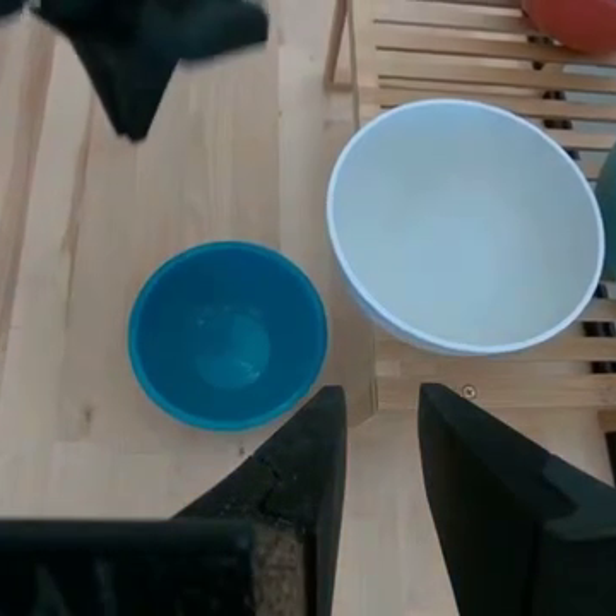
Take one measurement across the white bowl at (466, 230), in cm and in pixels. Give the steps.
Physical size ≈ 14.8 cm
Opposite edges: (329, 227), (601, 227)
Apparent size = 601 - 329 = 272 px
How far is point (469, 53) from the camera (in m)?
0.429
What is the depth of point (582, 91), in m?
0.425
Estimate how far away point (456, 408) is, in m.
0.094
